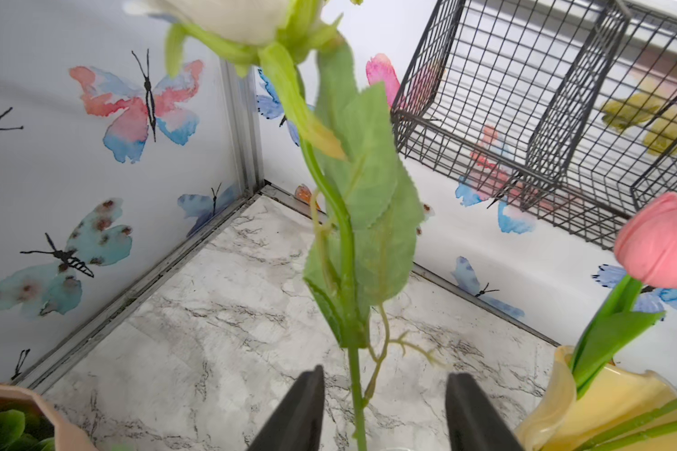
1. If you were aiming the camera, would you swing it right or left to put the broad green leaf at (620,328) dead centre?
Right.
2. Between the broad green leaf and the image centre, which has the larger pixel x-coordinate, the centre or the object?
The object.
